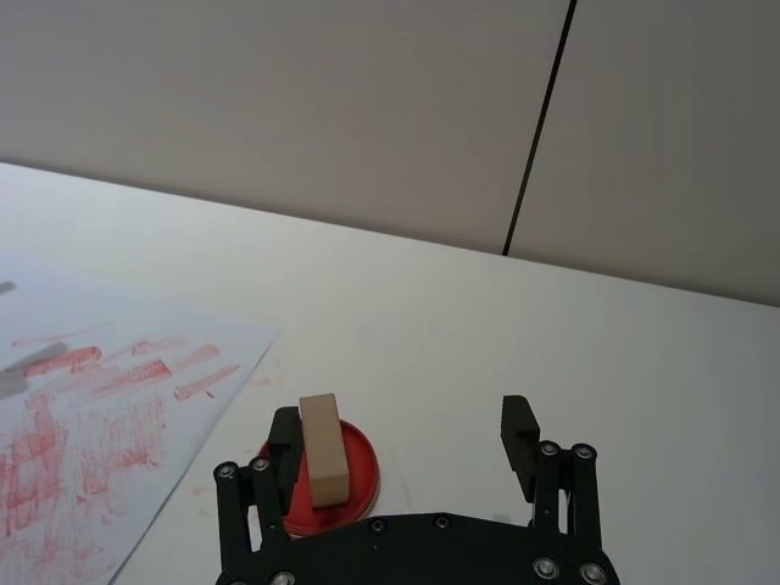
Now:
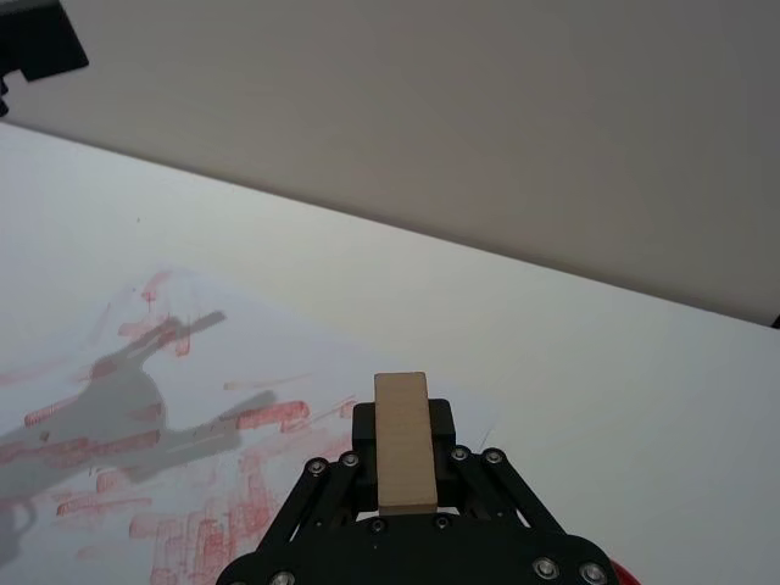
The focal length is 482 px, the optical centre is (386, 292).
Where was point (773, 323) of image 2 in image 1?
[502, 251]
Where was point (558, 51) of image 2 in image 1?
[300, 34]
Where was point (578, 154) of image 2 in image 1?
[333, 121]
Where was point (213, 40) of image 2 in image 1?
out of view
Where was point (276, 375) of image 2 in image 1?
[68, 330]
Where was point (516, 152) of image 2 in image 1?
[285, 122]
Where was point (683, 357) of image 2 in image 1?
[430, 280]
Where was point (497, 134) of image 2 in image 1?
[267, 107]
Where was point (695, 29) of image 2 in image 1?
[391, 19]
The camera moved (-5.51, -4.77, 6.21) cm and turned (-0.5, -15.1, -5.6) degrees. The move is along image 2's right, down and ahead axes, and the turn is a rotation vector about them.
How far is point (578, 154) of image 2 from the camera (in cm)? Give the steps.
Match in image 1: (333, 121)
Lens distortion: small
Corrected for the turn = (333, 121) rotated by (0.5, 15.1, 5.6) degrees = (478, 116)
Shift in x = 478 − 578 = -100 px
Pixels from centre = 478 − 386 = 92 px
Depth = (focal length × move right − pixels from centre × move ahead) / shift = (482 × (-5.51) − 92 × 6.21) / (-100) = (-2655.82 − 571.32) / (-100) = -3227.14 / (-100) = 32.3 cm
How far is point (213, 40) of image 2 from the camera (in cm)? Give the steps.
Match in image 1: out of view, so can't triangulate
Estimated depth ≈ 39.9 cm
